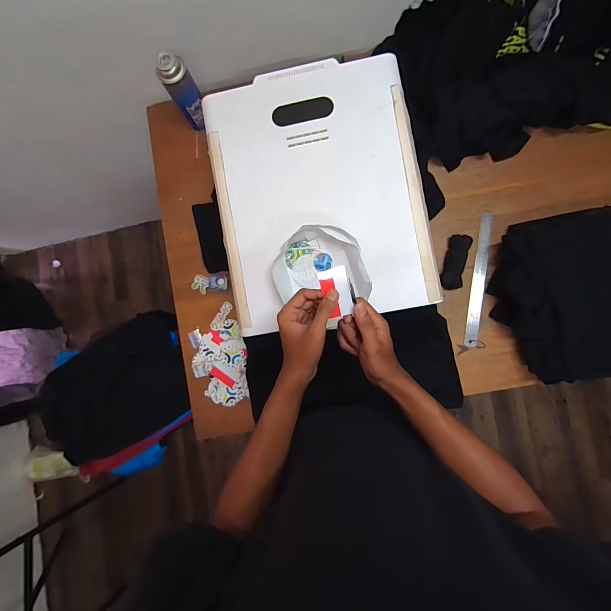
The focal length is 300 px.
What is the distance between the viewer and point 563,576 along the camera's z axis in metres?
0.291

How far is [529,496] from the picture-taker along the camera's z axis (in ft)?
1.217

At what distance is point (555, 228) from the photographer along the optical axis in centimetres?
61.3

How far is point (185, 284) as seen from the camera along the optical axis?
29.81 inches

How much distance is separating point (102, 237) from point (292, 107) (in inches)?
60.40

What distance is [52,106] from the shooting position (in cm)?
131.6

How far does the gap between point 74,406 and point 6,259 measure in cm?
145.2

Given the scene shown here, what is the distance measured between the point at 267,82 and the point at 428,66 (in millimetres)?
362

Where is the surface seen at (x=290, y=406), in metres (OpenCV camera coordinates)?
(-0.021, 0.140, 0.415)

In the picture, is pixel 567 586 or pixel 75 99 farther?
pixel 75 99

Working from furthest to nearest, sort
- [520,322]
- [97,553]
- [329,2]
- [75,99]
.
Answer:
[97,553] > [75,99] > [329,2] > [520,322]

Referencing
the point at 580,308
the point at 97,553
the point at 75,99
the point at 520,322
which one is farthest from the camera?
the point at 97,553

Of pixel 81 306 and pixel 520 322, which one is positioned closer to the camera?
pixel 520 322

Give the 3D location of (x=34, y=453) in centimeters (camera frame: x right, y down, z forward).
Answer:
(-139.4, 76.1, 154.1)

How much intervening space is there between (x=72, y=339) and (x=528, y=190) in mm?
2066

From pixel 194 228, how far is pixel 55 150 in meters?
1.200

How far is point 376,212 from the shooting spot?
56.8cm

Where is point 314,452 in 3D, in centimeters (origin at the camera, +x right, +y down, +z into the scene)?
(1.2, 20.6, 42.0)

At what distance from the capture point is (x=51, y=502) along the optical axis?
1594mm

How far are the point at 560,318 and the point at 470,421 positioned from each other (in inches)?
40.77

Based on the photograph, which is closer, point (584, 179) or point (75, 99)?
point (584, 179)

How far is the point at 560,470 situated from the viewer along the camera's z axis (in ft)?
4.643

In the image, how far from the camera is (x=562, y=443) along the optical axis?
1.454 meters
